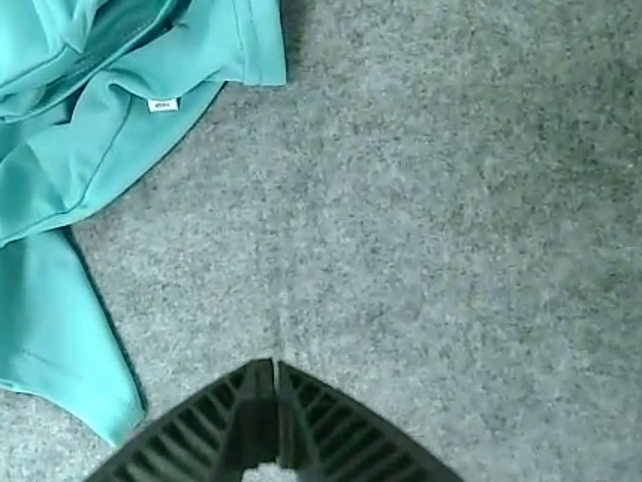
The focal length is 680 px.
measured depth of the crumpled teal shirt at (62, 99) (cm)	23.5
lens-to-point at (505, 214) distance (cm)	23.4
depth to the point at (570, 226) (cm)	23.1
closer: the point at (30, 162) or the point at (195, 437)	point at (195, 437)
